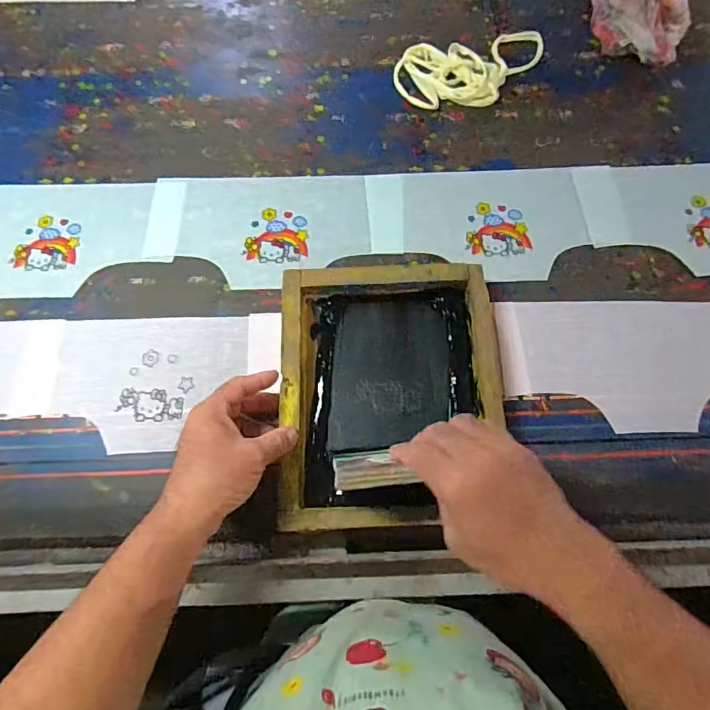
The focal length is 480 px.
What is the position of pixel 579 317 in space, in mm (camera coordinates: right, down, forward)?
(267, -46, 567)

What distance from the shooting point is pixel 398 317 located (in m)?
0.565

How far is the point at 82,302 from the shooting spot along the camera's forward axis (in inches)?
22.76

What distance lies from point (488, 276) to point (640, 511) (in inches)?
11.79

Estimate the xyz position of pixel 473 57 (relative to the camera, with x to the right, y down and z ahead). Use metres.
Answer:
(0.173, -0.436, 0.678)

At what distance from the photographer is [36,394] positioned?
1.773 feet

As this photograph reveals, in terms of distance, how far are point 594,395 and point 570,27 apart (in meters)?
0.586

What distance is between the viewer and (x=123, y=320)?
57.1cm

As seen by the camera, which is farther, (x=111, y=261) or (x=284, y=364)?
(x=111, y=261)

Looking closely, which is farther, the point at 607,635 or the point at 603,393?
the point at 603,393

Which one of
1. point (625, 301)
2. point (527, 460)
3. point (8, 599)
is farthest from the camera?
point (625, 301)

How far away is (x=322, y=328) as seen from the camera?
1.825 feet

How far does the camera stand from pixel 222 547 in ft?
1.740

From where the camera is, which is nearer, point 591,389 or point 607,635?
point 607,635

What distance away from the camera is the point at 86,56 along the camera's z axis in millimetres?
710

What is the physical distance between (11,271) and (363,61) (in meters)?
0.556

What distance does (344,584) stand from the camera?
0.498 metres

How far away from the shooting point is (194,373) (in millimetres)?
552

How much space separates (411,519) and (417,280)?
0.812 ft

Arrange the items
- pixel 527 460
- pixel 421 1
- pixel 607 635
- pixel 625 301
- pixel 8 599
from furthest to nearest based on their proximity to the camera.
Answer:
1. pixel 421 1
2. pixel 625 301
3. pixel 8 599
4. pixel 527 460
5. pixel 607 635

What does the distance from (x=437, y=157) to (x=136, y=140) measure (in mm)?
417

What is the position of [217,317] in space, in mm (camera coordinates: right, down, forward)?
(-160, -45, 570)

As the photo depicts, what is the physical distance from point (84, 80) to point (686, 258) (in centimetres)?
86.2
